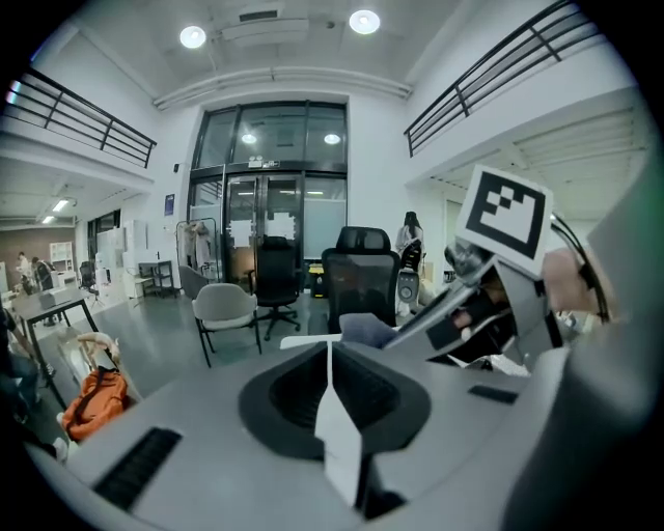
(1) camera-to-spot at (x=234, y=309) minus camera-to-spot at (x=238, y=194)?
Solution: -1.79 metres.
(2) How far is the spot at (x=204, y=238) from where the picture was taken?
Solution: 2.47 metres.
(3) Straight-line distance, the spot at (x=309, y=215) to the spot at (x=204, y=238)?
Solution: 2.08 metres.
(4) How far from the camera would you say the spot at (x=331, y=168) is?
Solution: 2.81 metres.
